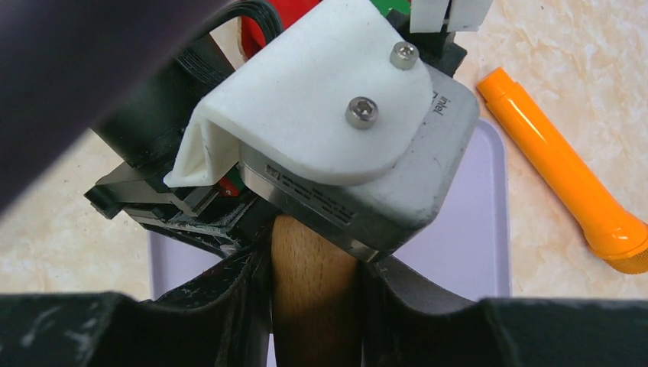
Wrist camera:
the lavender board at (466, 237) vs the wooden handle at (309, 321) depth delta (mm): 205
farther from camera (the spot at (515, 281) vs the white mount at (321, 92)): spot at (515, 281)
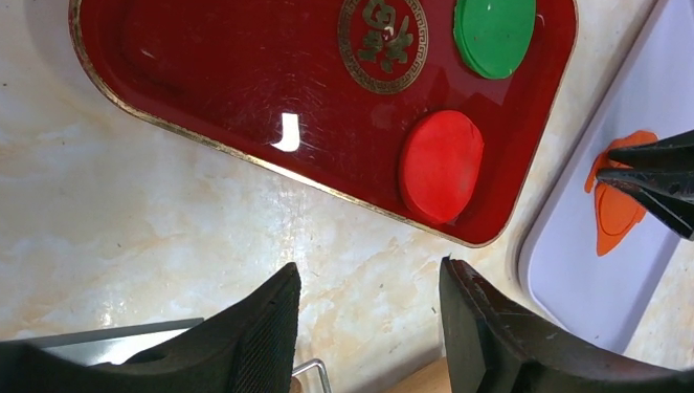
farther from camera (the spot at (413, 83) vs the spot at (550, 27)): spot at (550, 27)
